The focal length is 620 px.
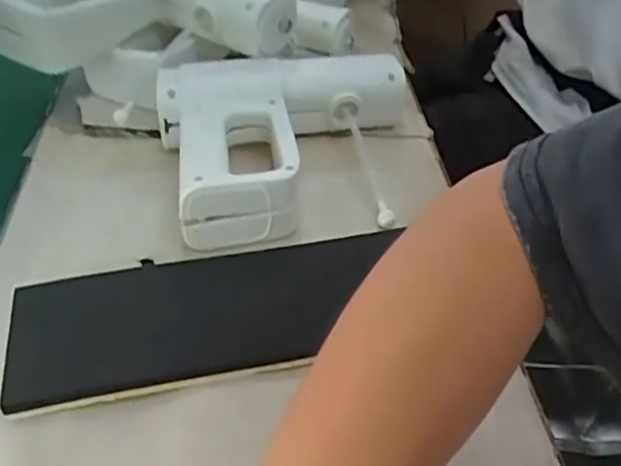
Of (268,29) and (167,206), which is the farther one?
(268,29)

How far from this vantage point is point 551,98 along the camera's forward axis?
0.784m

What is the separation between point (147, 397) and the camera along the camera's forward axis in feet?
1.127

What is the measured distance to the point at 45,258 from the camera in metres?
0.421

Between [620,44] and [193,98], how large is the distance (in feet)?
1.932

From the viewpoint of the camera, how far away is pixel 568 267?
25.4 cm

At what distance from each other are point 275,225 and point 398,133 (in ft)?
0.562

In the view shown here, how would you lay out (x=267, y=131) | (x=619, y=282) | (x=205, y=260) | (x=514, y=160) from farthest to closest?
1. (x=267, y=131)
2. (x=205, y=260)
3. (x=514, y=160)
4. (x=619, y=282)

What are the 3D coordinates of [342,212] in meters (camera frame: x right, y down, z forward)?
(0.024, -0.016, 0.465)

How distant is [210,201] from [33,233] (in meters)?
0.137

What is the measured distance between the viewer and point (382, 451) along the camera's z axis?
24.1 centimetres

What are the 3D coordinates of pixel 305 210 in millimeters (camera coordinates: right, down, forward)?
(-4, -17, 464)

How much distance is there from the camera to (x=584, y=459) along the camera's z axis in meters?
1.069

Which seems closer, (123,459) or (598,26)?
(123,459)

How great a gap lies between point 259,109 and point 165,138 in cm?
8.2

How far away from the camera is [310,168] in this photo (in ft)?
1.664

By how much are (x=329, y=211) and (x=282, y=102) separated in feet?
0.321

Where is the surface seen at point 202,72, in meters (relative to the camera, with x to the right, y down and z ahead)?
(-0.086, -0.127, 0.488)

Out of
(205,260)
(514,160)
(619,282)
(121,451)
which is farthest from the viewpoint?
(205,260)

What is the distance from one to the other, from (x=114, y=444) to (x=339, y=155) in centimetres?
28.8

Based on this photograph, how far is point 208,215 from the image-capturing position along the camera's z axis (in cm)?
41.4

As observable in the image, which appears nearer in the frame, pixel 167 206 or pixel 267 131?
pixel 167 206

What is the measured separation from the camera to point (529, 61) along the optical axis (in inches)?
30.81
